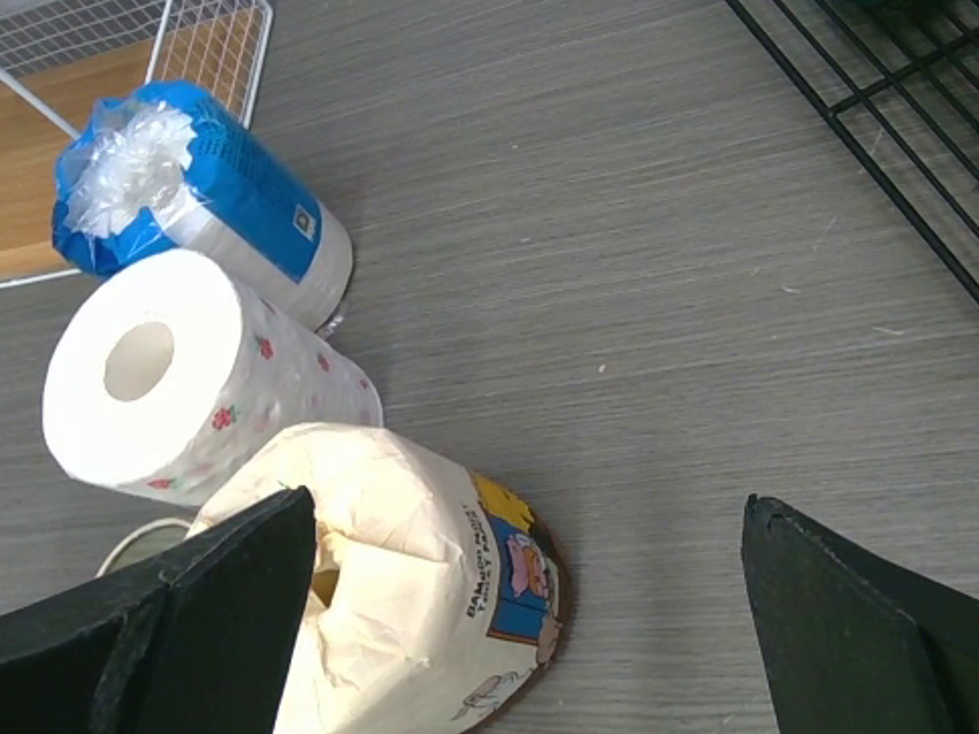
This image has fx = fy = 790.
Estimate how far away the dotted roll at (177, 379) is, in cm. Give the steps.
True size ≈ 11.9 cm
Endpoints: (45, 440), (299, 325)
Apparent size = √((299 - 45)² + (440 - 325)²) = 279 px
Distance = focal length · true size / apparent size = 790 · 11.9 / 279 = 33.7 cm
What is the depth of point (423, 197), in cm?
46.5
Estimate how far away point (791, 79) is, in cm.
39.5
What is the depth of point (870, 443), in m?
0.335
